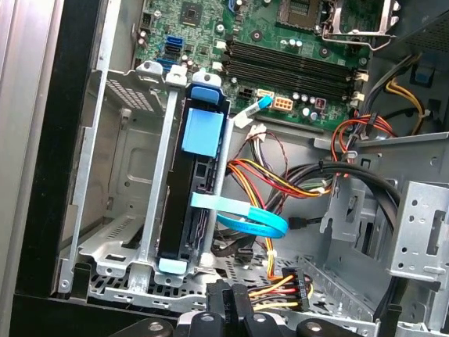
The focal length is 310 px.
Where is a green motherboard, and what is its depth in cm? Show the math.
Location: (193, 13)
Edge pixels: (141, 22), (364, 67)
Span in the image = sqrt((364 - 141)^2 + (67 - 22)^2) = 227 px
Actual span: about 24.0 cm
Depth = focal length * actual span / span in the image = 310 * 24.0 / 227 = 32.8 cm
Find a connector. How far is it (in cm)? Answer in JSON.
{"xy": [282, 103], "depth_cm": 31.9}
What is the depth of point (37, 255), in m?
0.167
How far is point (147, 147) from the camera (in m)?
0.337
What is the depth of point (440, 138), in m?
0.208
